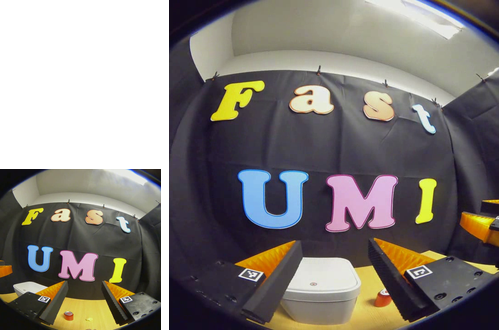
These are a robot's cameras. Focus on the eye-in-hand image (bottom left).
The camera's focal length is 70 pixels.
1. Depth of the spot at pixel (114, 266) from the viewer?
(a) 647mm
(b) 1013mm
(a)
2. How far does the spot at pixel (91, 300) lie from the point of view of this shot?
(a) 293mm
(b) 136mm
(c) 630mm
(c)
3. i need the depth for the spot at pixel (110, 271)
(a) 428mm
(b) 640mm
(c) 958mm
(b)
4. Checking: how far is the spot at pixel (87, 264) from my camera right now?
(a) 1171mm
(b) 644mm
(b)
